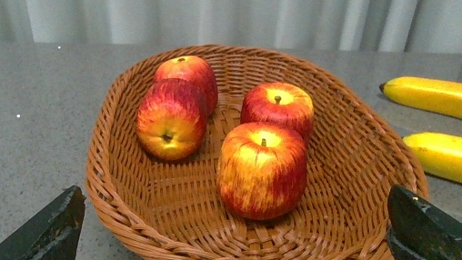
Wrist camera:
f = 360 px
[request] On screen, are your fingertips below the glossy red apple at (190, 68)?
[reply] Yes.
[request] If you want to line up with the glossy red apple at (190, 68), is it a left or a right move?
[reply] Looks like left.
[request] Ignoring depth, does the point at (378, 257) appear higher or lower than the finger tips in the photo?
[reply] The point at (378, 257) is lower in the photo.
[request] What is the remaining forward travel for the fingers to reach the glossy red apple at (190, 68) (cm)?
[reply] 26.5 centimetres along the approach axis.
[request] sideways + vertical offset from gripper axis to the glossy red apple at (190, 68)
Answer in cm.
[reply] You'd move 1.5 centimetres to the left and 7.4 centimetres down.
